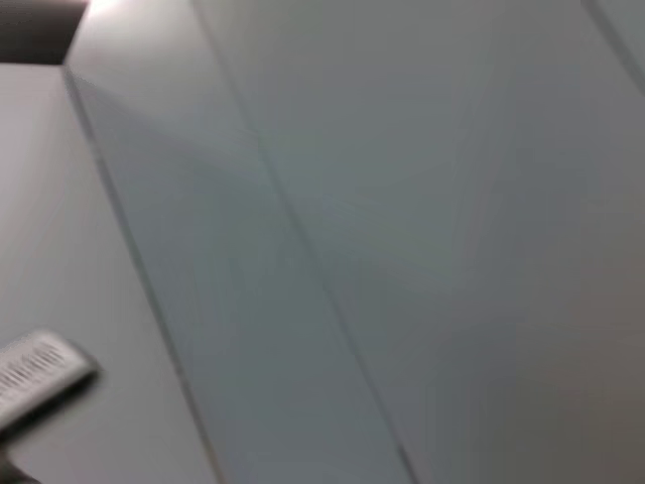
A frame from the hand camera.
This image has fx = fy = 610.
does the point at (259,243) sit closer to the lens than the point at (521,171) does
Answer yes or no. no
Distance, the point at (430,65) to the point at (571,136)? Best guess: 6.2 in.
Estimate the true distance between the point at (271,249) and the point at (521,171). About 14.3 in.
